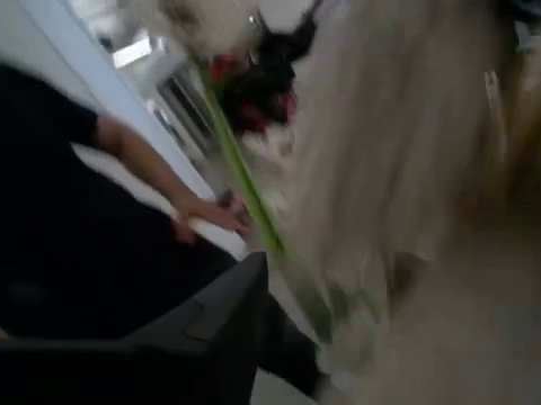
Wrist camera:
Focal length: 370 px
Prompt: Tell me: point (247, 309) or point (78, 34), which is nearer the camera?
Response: point (247, 309)

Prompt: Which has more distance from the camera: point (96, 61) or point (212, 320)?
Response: point (96, 61)

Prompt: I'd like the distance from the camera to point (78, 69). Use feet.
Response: 8.2

